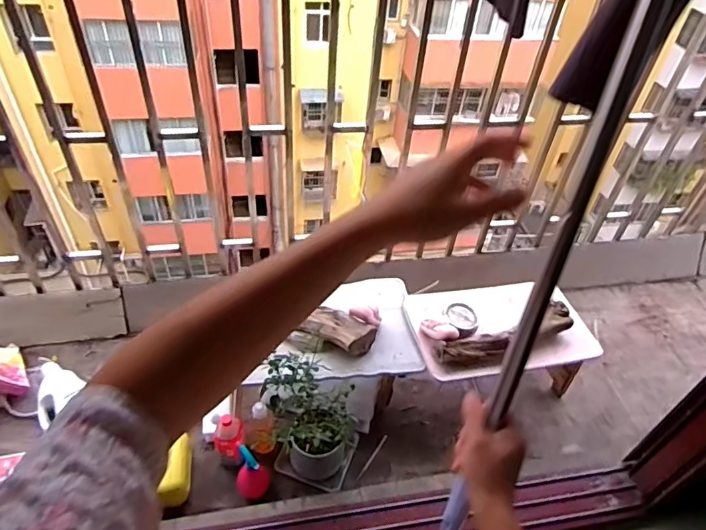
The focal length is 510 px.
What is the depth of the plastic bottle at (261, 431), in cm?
149.5
